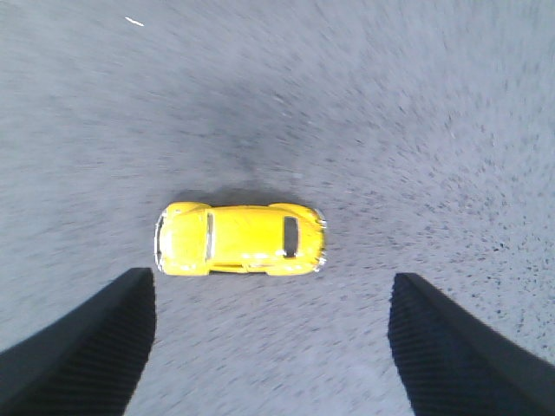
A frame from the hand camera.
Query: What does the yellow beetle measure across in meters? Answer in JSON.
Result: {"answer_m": 0.041}
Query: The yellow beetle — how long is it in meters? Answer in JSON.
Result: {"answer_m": 0.107}
